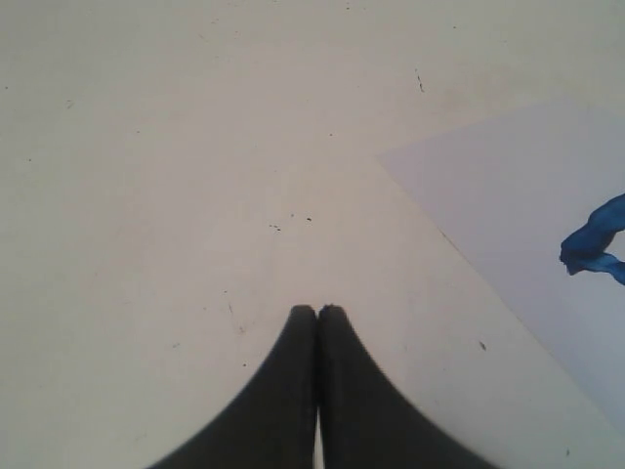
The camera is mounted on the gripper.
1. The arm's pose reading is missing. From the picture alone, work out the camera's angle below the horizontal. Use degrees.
46
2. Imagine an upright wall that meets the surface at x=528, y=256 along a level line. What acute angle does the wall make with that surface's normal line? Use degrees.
0
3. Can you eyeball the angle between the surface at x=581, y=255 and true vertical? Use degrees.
89
